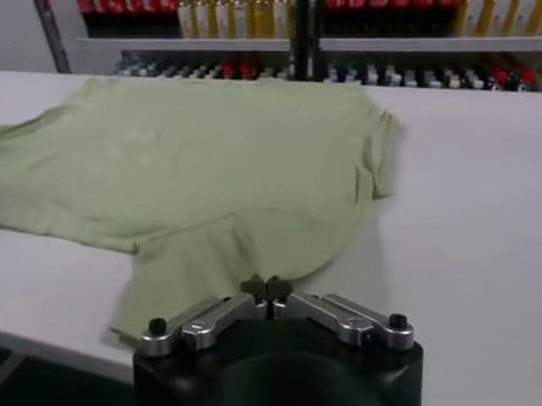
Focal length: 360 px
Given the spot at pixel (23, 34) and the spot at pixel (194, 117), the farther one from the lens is the spot at pixel (23, 34).
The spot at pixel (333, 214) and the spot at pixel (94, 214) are 25.3 cm apart.
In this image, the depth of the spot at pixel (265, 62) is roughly 155.4 cm.
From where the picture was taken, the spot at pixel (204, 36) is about 137.9 cm away.
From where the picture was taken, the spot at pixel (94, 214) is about 37.8 cm away.
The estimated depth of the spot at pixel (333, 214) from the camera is 37.3 cm.
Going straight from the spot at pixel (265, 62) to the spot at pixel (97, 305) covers 144.5 cm.
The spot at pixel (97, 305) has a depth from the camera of 28.9 cm.
